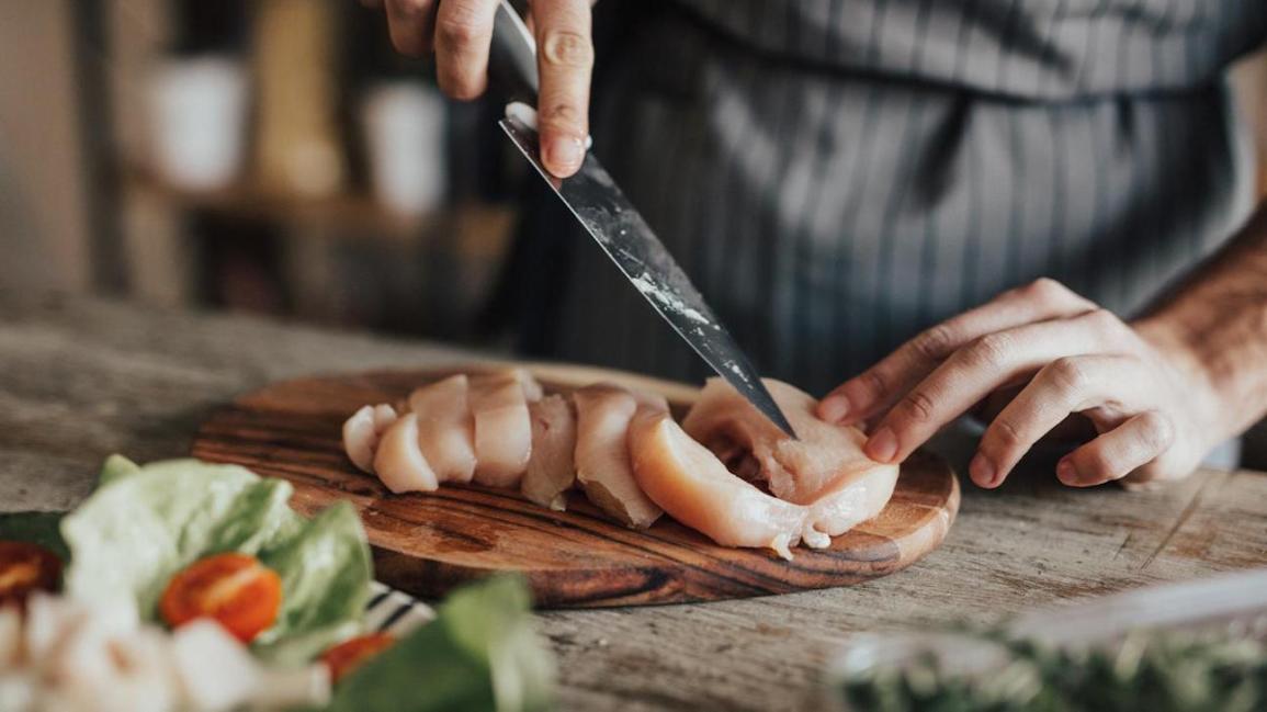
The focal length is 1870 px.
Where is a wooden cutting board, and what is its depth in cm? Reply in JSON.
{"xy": [530, 530], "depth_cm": 73.4}
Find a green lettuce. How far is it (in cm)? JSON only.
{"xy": [211, 524], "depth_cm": 62.4}
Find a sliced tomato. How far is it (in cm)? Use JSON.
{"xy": [225, 595], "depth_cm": 58.8}
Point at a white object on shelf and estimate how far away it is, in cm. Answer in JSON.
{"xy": [198, 121], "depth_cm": 161.3}
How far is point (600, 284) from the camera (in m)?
1.111
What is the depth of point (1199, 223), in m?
0.998
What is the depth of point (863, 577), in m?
0.715
